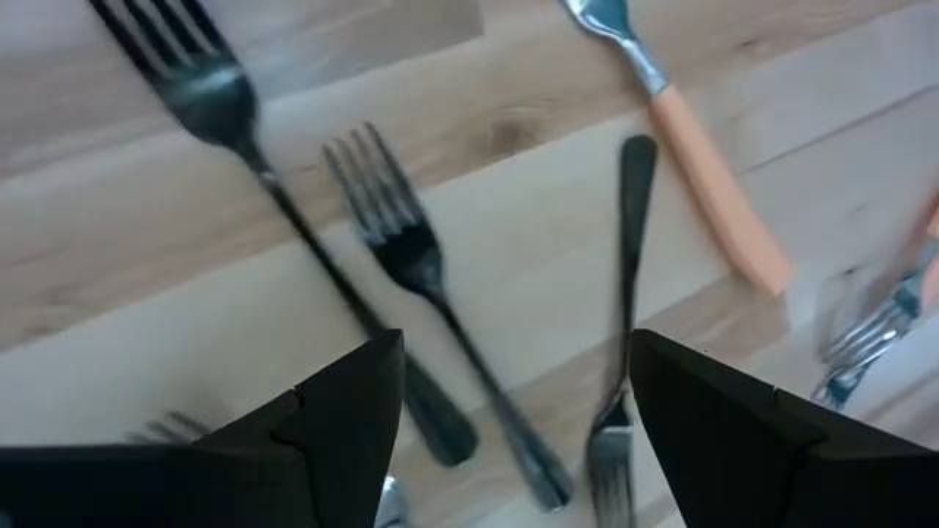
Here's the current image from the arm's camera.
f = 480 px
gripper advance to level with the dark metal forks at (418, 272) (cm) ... 6.4
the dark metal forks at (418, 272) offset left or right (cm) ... left: 3.0
